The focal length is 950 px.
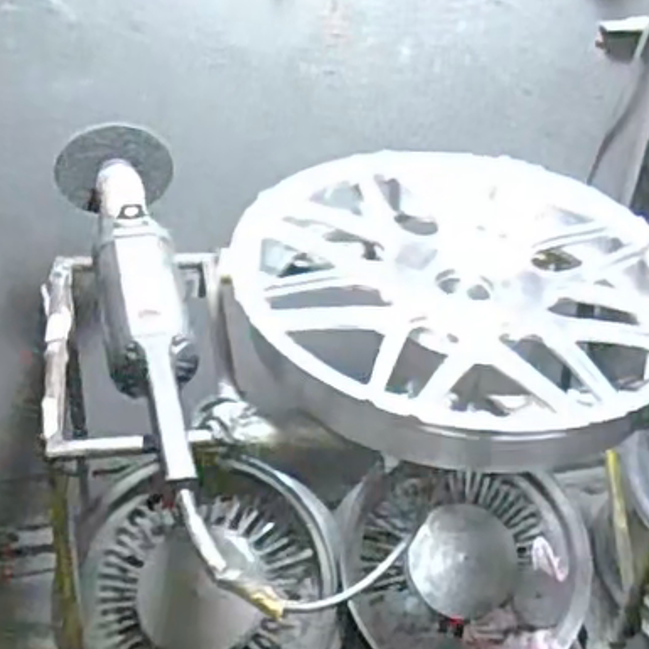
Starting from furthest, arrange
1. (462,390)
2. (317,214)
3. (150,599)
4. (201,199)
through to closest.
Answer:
(201,199)
(150,599)
(317,214)
(462,390)

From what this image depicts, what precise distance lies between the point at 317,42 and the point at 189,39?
6.38 inches

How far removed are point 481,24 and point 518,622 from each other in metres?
0.799

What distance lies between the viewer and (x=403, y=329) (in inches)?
36.59

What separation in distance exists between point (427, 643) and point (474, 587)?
9.6 centimetres

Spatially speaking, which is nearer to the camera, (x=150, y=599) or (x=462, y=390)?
(x=462, y=390)

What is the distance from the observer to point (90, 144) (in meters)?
1.115

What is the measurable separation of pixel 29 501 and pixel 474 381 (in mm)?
835

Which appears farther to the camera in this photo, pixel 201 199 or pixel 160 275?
pixel 201 199

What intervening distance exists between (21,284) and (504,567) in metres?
0.785

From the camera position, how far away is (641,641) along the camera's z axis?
1403mm

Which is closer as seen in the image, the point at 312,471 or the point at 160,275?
the point at 160,275

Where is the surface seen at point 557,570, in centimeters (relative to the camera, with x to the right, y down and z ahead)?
(32.1, 34.0, 130.3)

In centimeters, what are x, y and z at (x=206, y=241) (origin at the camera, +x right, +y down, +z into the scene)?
(-17.1, -12.0, 139.3)

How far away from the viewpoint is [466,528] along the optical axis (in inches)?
50.55

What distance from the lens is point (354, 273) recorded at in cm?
100.0

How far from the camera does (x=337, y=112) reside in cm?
130.4

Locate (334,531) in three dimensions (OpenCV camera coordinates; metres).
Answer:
(0.013, 0.266, 1.227)

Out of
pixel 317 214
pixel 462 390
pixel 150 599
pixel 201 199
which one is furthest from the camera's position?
pixel 201 199

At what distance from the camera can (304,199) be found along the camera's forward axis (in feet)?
3.515

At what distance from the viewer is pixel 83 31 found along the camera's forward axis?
116.9cm

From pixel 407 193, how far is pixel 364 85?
0.197 metres

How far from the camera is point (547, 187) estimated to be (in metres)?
1.146
